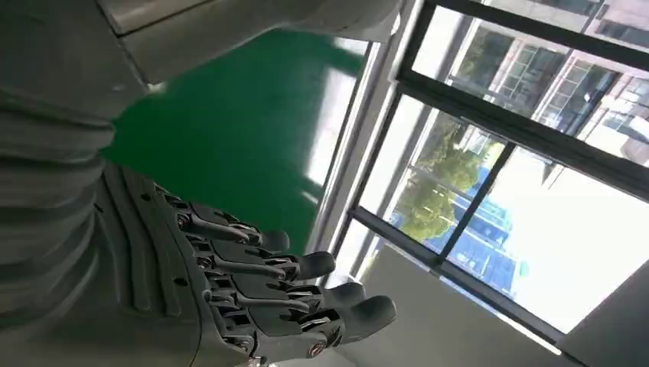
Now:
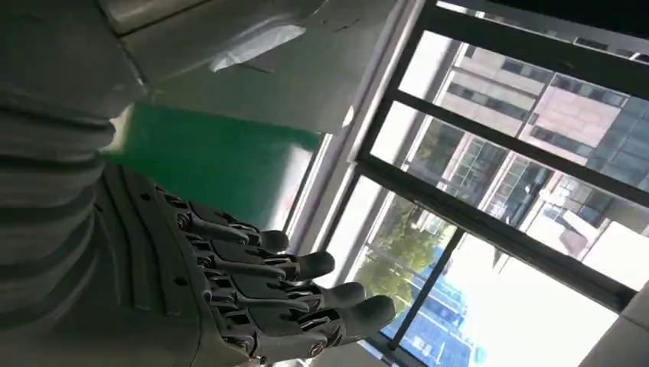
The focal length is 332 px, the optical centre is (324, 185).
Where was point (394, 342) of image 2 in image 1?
[441, 256]
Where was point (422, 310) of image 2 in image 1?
[467, 229]
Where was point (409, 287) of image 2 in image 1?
[453, 207]
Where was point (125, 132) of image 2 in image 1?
hidden
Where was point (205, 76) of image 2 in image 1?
out of view
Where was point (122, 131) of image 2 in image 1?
hidden
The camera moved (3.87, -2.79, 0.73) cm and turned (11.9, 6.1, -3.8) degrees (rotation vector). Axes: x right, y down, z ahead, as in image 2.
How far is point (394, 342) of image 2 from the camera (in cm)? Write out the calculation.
Same point in image 1: (441, 256)
Lens distortion: small
Corrected for the turn = (441, 256) rotated by (-11.9, -6.1, 3.8) degrees = (402, 336)
Parallax in x = 402 − 394 = 8 px, too small to triangulate
Estimated depth ≈ 262.4 cm
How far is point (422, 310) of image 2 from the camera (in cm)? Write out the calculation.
Same point in image 1: (467, 229)
Lens distortion: small
Corrected for the turn = (467, 229) rotated by (-11.9, -6.1, 3.8) degrees = (427, 308)
Parallax in x = 427 − 422 = 5 px, too small to triangulate
Estimated depth ≈ 256.3 cm
